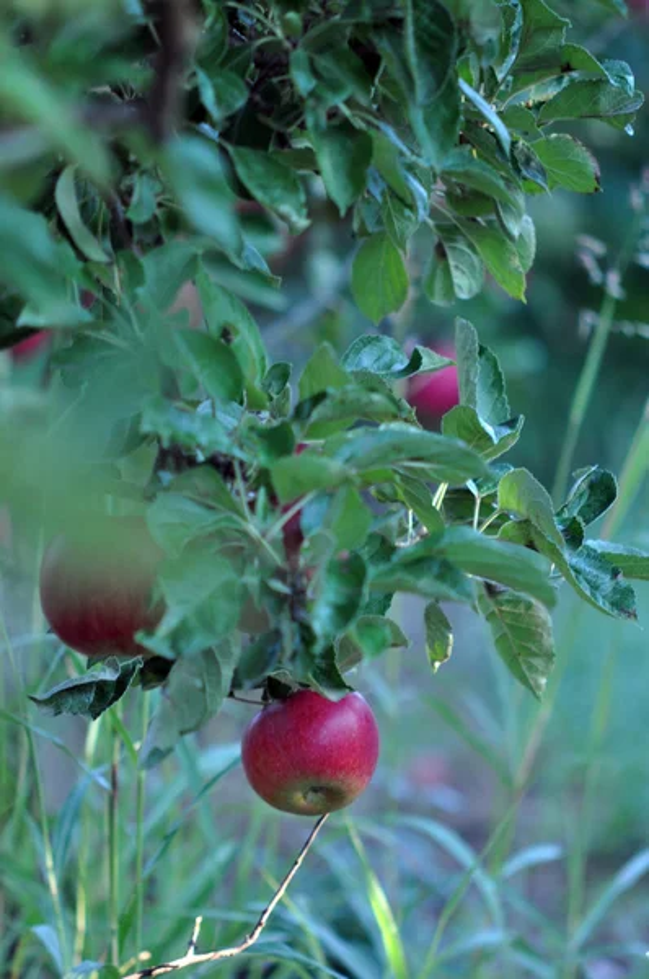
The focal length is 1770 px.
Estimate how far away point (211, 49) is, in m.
0.865
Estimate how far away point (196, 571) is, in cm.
82.2
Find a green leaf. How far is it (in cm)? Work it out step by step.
Location: (406, 452)
Endpoints: (325, 442), (485, 464)
Apparent size = sqrt((485 - 325)**2 + (464 - 442)**2) = 162 px
Actual size ~ 7.6 cm
Distance from the camera = focal length * actual size / apparent size = 1770 * 7.6 / 162 = 83.0 cm
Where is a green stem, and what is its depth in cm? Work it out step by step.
Location: (592, 366)
Endpoints: (556, 503), (638, 209)
Apparent size = sqrt((638 - 556)**2 + (503 - 209)**2) = 305 px
Actual size ~ 25.4 cm
Distance from the camera = focal length * actual size / apparent size = 1770 * 25.4 / 305 = 147.4 cm
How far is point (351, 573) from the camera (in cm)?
82.2
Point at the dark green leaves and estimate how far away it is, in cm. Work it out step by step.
Location: (520, 635)
Endpoints: (498, 589), (545, 687)
Apparent size = sqrt((545 - 498)**2 + (687 - 589)**2) = 109 px
Actual size ~ 6.0 cm
Distance from the camera = focal length * actual size / apparent size = 1770 * 6.0 / 109 = 97.4 cm
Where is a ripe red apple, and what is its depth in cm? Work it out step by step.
Location: (101, 588)
Endpoints: (87, 655), (118, 518)
Apparent size = sqrt((118 - 87)**2 + (655 - 518)**2) = 140 px
Actual size ~ 7.5 cm
Distance from the camera = focal length * actual size / apparent size = 1770 * 7.5 / 140 = 94.8 cm
